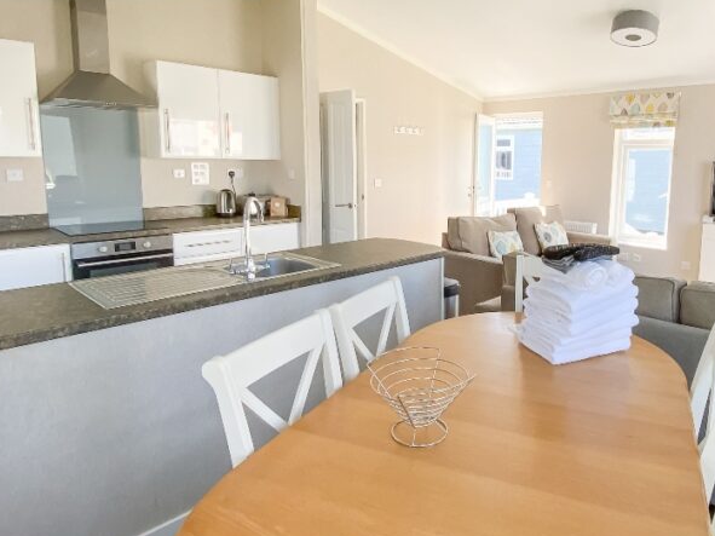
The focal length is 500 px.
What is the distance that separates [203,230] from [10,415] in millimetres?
2155

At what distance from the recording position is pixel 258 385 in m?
2.01

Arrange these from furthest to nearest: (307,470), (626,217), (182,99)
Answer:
(626,217)
(182,99)
(307,470)

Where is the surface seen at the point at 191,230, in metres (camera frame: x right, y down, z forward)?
(-1.04, -0.27, 3.58)

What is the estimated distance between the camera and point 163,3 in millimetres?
3866

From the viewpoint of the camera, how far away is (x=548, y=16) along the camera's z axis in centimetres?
371

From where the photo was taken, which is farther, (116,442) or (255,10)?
(255,10)

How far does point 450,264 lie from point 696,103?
3.22m

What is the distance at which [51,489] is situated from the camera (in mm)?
1693

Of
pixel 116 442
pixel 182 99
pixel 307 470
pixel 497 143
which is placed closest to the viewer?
pixel 307 470

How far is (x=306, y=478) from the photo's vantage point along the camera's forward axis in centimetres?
89

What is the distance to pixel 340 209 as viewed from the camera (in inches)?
170

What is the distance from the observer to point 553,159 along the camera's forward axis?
5.83 metres

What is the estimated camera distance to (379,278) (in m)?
2.37

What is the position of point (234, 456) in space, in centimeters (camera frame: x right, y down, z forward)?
(-21, 34, 102)

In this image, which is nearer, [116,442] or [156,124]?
[116,442]

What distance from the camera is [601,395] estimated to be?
1.09m

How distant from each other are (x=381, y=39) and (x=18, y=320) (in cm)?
425

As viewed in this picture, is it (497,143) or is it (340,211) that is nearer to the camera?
(340,211)

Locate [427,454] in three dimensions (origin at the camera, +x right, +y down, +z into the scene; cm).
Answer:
(14, 33, 93)

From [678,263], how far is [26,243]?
18.0 feet

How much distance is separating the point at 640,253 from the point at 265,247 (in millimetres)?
4016

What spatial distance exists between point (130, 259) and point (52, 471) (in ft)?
6.17
